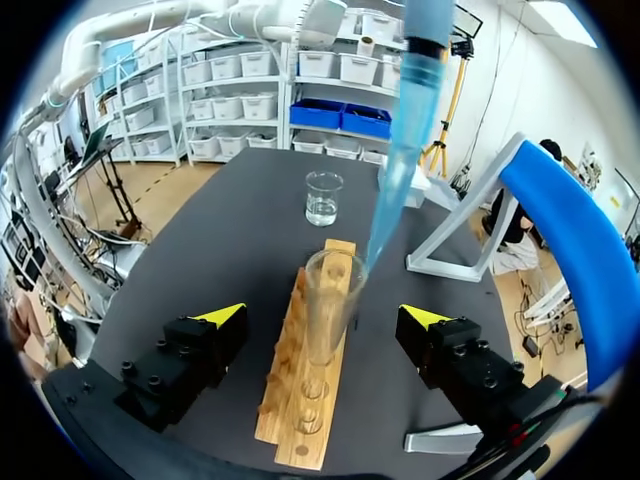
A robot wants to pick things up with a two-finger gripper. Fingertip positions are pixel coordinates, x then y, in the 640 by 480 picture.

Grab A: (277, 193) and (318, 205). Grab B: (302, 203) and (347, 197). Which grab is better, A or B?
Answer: B

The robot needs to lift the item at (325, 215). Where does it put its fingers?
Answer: [[299, 191], [346, 197]]

